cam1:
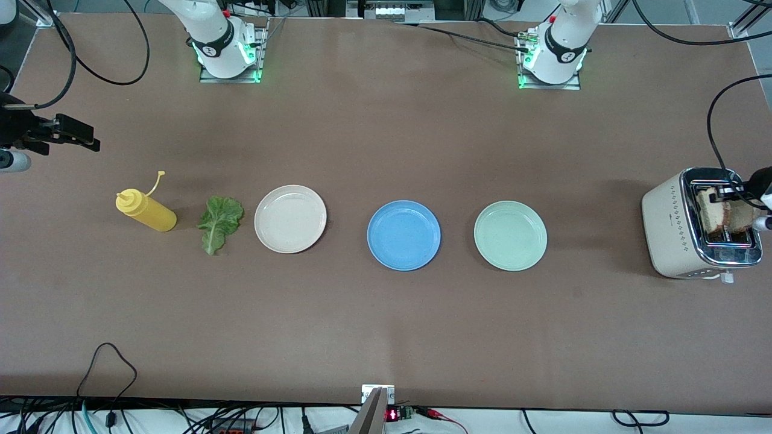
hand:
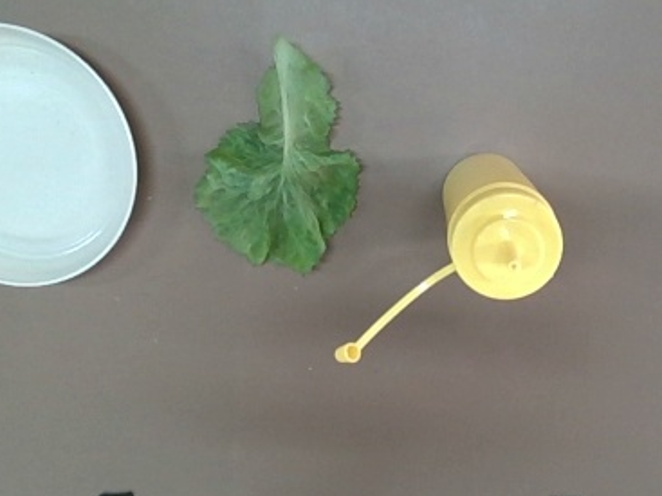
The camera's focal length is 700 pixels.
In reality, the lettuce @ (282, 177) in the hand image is 11.1 centimetres wide.
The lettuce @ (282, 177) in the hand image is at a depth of 52.3 centimetres.
